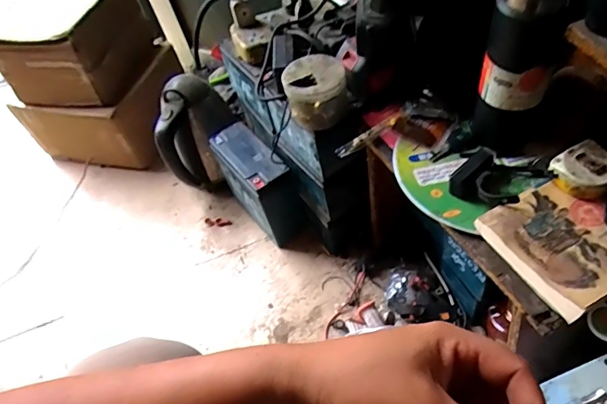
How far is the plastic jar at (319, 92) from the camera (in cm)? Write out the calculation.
Edges: (316, 53), (316, 131)
Actual size ≈ 10.8 cm
Size in the image = 131 − 53 = 78 px
Focal length ≈ 470 px
Depth = focal length × actual size / size in the image = 470 × 10.8 / 78 = 65.1 cm
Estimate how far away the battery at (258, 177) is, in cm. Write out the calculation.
Edges: (220, 131), (300, 232)
Actual size ≈ 24.5 cm
Size in the image = √((300 − 220)² + (232 − 131)²) = 129 px
Depth = focal length × actual size / size in the image = 470 × 24.5 / 129 = 89.3 cm
